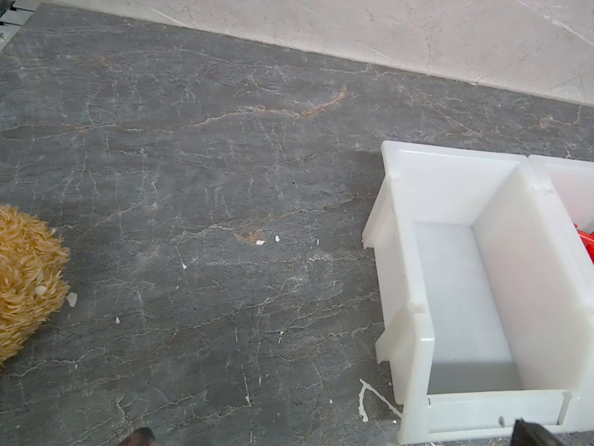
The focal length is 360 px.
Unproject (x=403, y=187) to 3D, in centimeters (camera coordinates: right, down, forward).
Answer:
(7.3, -2.2, 24.0)

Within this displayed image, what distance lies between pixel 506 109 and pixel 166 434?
482 mm

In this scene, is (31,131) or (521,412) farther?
(31,131)

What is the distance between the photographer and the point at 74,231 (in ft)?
0.948

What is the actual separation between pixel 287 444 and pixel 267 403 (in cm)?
2.6

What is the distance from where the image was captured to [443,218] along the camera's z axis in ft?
1.006

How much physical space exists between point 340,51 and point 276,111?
14.3 cm

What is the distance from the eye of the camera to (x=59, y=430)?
21.4cm

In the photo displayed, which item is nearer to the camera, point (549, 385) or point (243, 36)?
point (549, 385)

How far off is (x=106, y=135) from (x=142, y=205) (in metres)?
0.083

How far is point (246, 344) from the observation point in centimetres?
24.9

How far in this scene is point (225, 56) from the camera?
432mm

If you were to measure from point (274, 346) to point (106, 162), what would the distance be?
8.07 inches

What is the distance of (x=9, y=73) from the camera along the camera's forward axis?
1.249 ft

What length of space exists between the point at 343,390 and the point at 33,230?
0.642 feet

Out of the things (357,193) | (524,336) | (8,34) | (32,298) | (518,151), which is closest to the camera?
(32,298)

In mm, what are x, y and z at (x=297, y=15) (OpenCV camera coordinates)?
(4, -232, 460)

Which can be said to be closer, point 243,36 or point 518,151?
point 518,151

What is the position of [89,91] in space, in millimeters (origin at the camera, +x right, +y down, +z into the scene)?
(-192, -114, 378)

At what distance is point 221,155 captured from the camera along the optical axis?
13.65 inches

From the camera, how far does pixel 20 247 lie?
192 mm

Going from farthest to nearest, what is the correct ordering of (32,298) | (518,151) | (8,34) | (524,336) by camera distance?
(8,34) → (518,151) → (524,336) → (32,298)

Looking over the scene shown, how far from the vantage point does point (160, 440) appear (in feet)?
0.699
